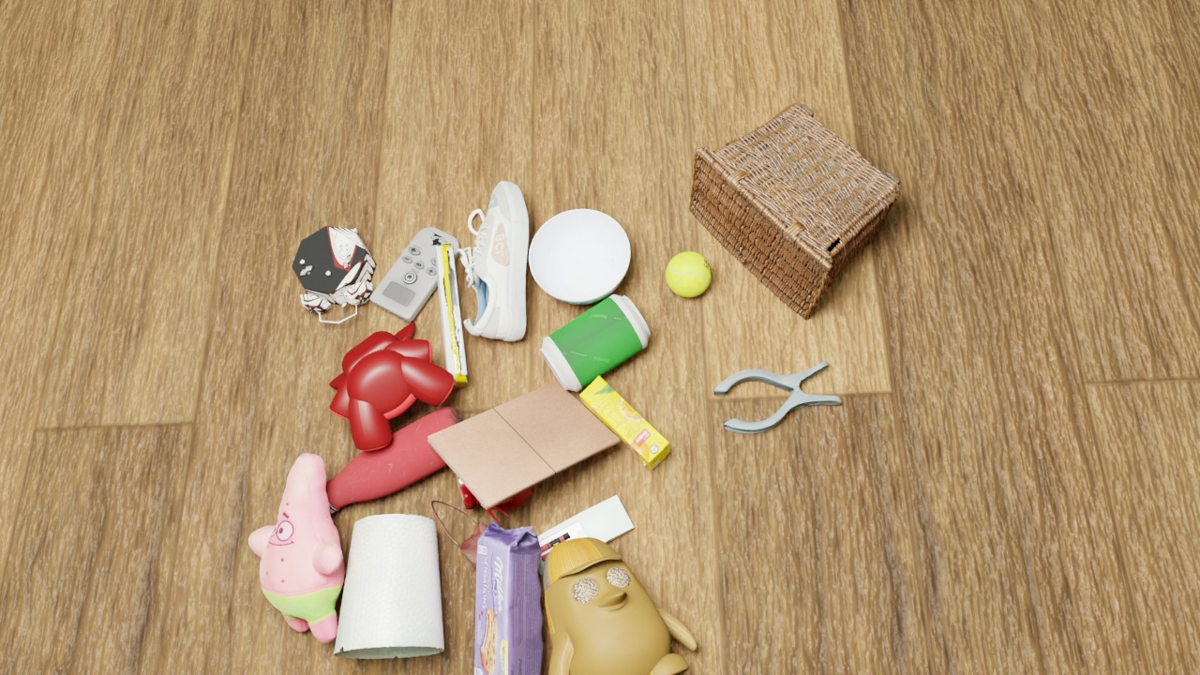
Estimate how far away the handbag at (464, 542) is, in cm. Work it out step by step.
Opposite edges: (430, 501), (477, 553)
True span parallel to the image plane ~ 9.4 cm
Span in pixels = sqrt((477 - 430)**2 + (553 - 501)**2) = 70 px
Focal length ~ 860 px
Distance = focal length * true span / span in pixels = 860 * 9.4 / 70 = 115.5 cm
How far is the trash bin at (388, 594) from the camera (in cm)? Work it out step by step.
Opposite edges: (390, 513), (390, 658)
True span parallel to the image plane ~ 18.5 cm
Span in pixels = 658 - 513 = 145 px
Distance = focal length * true span / span in pixels = 860 * 18.5 / 145 = 109.7 cm
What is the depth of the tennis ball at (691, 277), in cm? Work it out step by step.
Opposite edges: (664, 275), (712, 275)
True span parallel to the image plane ~ 6.8 cm
Span in pixels = 712 - 664 = 48 px
Distance = focal length * true span / span in pixels = 860 * 6.8 / 48 = 121.8 cm
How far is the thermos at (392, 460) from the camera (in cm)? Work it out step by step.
Opposite edges: (326, 492), (458, 420)
True span parallel to the image plane ~ 20.4 cm
Span in pixels = sqrt((458 - 326)**2 + (492 - 420)**2) = 150 px
Distance = focal length * true span / span in pixels = 860 * 20.4 / 150 = 117.0 cm
